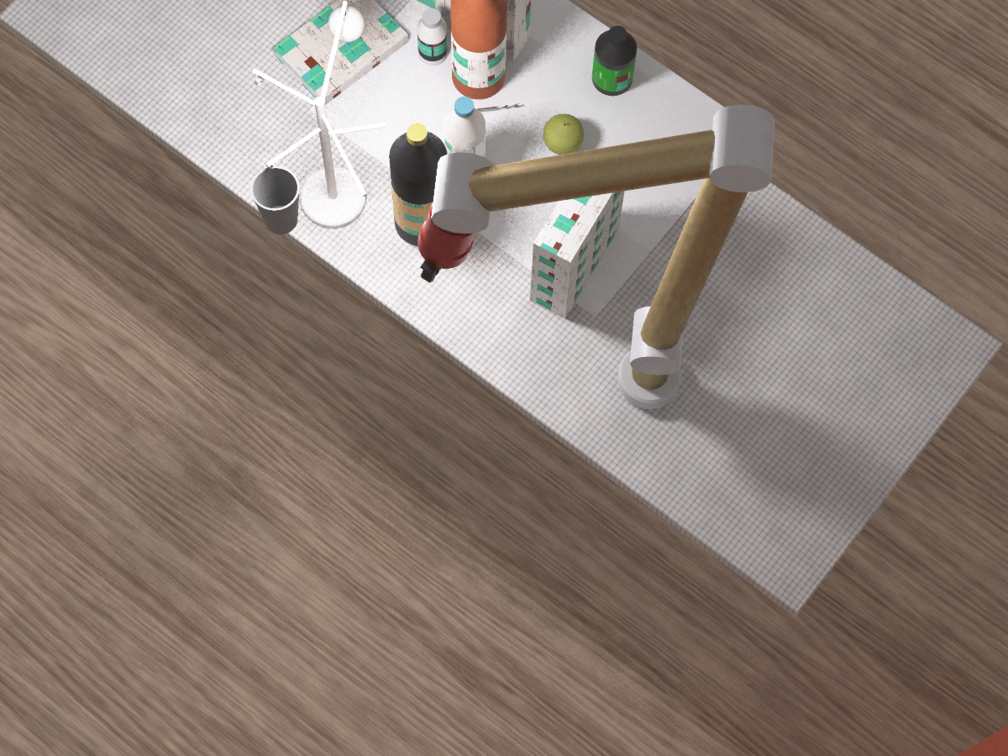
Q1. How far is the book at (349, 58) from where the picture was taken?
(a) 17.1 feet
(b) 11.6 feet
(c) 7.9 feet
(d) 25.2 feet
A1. b

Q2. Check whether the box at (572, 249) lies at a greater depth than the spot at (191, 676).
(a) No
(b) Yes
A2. a

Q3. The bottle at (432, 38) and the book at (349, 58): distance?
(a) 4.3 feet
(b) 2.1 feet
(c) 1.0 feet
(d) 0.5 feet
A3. d

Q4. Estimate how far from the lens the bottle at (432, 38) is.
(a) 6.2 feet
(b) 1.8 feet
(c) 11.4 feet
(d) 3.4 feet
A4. c

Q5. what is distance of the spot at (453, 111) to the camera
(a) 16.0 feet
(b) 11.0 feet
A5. b

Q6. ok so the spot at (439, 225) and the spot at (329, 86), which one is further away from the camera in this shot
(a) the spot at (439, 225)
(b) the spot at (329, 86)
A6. b

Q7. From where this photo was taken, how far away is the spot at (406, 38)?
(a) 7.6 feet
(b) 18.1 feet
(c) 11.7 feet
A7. c

